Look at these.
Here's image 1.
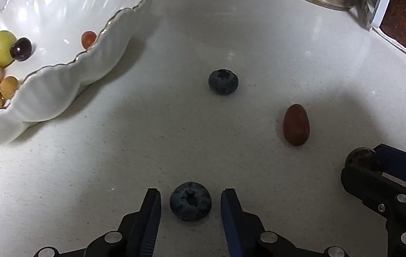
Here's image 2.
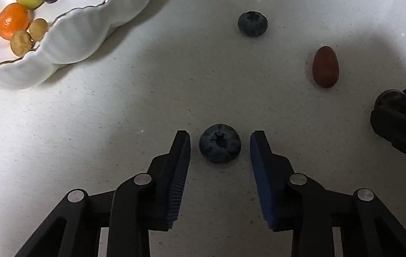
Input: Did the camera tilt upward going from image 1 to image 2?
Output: no
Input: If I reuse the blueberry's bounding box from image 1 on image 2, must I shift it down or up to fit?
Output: up
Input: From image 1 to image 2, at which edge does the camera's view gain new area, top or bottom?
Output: bottom
